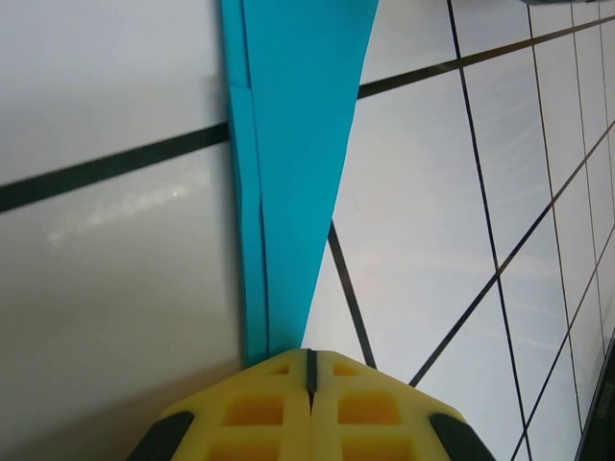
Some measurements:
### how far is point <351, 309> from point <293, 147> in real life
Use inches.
Looks like 2.0 in.

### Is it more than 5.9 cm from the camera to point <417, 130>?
yep

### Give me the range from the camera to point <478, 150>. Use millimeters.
About 170 mm from the camera.

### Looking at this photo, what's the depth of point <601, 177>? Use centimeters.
Roughly 34.8 cm from the viewpoint.

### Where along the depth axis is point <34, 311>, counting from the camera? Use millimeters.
Roughly 60 mm.

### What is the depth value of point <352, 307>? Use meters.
Depth: 0.113 m.

